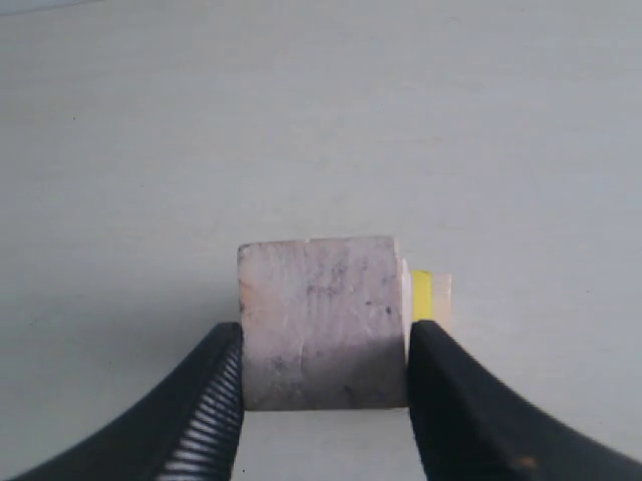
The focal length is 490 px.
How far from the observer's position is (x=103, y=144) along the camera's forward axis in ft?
1.622

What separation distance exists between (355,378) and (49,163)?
0.505m

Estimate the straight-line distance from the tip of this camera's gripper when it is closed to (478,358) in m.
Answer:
0.264

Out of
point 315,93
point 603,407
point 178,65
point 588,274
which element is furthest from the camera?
point 178,65

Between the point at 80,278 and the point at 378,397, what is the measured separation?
0.429 meters

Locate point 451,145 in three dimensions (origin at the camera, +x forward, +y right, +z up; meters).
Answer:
(0.407, 0.109, 0.062)

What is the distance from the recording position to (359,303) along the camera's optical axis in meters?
0.112

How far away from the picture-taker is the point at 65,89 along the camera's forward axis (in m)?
0.532

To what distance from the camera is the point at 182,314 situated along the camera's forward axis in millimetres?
414

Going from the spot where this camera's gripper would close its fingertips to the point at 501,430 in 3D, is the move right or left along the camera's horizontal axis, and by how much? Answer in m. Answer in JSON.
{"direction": "right", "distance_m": 0.024}

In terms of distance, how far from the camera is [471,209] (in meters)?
0.385

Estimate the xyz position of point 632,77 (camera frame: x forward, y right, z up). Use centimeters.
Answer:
(38.9, 24.4, 11.2)

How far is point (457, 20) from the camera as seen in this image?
446 millimetres

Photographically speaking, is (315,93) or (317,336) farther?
(315,93)

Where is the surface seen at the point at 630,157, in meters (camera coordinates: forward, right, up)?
(0.369, 0.230, 0.047)

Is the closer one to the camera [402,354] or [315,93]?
[402,354]

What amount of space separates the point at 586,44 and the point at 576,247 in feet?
0.570

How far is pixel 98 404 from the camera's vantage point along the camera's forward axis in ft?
1.335

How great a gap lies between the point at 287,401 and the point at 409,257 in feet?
1.028

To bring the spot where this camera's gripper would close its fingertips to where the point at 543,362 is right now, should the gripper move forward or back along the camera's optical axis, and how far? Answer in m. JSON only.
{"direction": "forward", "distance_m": 0.220}

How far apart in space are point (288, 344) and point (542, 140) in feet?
1.130

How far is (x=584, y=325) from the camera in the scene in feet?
1.119

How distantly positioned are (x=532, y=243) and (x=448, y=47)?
189mm

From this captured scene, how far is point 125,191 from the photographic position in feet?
1.538

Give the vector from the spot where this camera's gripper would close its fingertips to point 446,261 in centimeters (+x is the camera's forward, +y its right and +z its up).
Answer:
(25.7, 9.6, 0.3)

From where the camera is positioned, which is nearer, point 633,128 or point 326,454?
point 326,454

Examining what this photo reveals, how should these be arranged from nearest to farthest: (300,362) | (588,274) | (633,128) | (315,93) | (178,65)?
1. (300,362)
2. (588,274)
3. (633,128)
4. (315,93)
5. (178,65)
